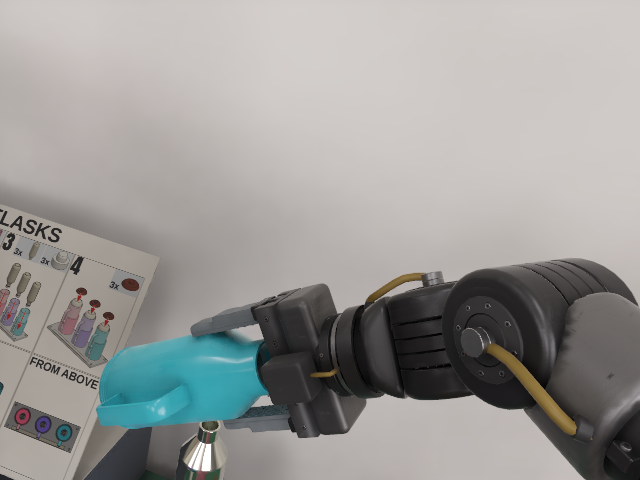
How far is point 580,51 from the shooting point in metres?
0.524

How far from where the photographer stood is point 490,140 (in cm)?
56.9

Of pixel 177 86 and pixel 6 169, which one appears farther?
pixel 6 169

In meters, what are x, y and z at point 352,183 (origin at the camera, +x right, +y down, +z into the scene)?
(0.042, -0.073, 0.619)

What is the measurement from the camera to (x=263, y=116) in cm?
61.9

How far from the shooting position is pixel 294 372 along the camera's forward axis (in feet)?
1.140

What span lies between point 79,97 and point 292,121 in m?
0.306

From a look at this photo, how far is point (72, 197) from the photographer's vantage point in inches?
28.18

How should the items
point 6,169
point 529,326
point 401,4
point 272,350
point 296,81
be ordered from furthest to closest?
point 6,169 > point 296,81 > point 401,4 > point 272,350 > point 529,326

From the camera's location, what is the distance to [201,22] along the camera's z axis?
1.974 feet

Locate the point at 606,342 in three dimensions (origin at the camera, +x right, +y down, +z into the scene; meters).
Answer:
(0.126, 0.045, 0.212)

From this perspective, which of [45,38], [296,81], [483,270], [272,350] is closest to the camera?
[483,270]

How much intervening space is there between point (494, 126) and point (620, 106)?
13.2 centimetres

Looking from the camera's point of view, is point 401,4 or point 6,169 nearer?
point 401,4

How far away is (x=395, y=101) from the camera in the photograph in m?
0.579

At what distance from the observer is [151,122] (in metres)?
0.654

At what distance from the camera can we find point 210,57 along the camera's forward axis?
2.007 ft

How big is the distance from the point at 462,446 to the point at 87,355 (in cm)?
52.7

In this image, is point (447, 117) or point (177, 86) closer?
point (447, 117)

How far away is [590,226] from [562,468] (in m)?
0.349

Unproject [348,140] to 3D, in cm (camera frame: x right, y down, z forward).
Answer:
(3.6, -12.5, 60.5)

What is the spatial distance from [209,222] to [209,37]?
9.53 inches

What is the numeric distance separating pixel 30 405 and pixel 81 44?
46.8cm
